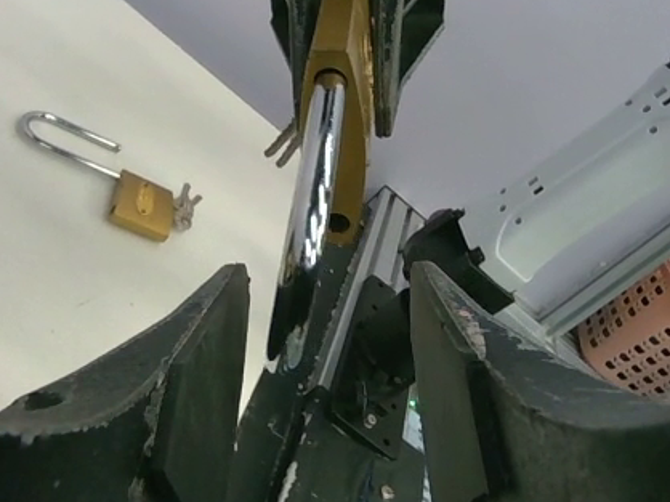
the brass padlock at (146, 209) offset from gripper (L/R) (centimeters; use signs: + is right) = -14.3
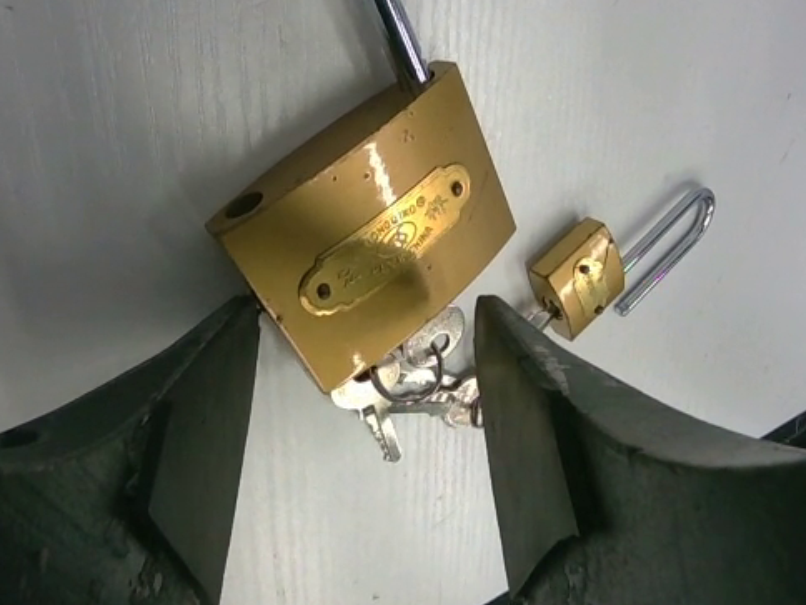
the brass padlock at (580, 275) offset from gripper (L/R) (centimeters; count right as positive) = 6.3
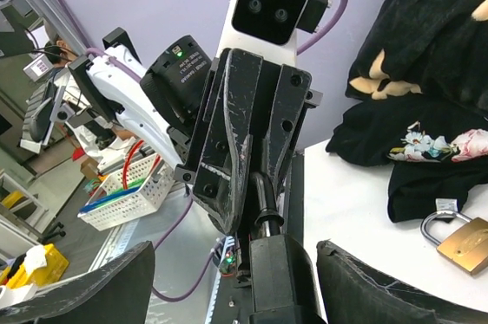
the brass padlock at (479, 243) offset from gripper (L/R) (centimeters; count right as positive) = 28.4
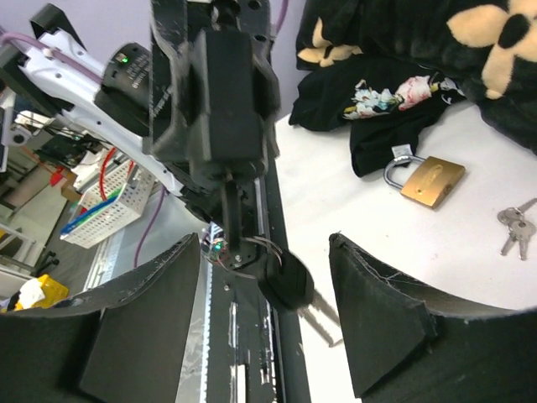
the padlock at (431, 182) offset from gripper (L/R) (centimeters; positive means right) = 21.1
